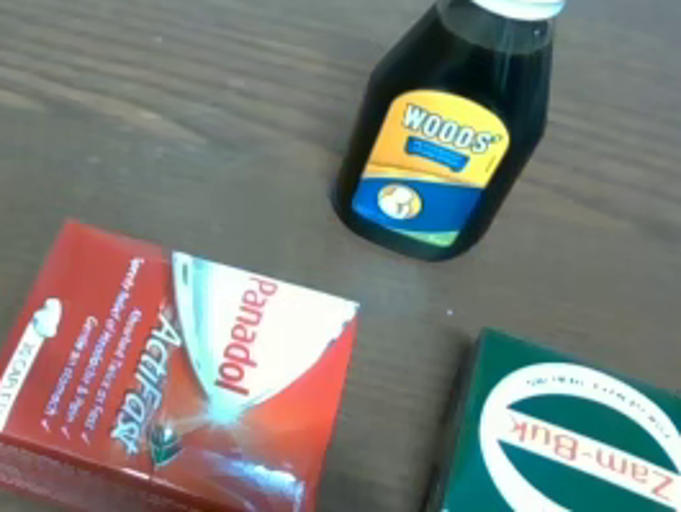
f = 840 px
- How far into the scene is pixel (625,232), counting from the camera in centimeters? Format: JSON
- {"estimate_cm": 32.9}
- In this picture, how far from the camera is pixel (109,502) in centimeters? Format: JSON
- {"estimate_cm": 19.8}
- does pixel (443,50) exceed 40 centimetres in distance from the camera
Format: JSON
- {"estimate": false}
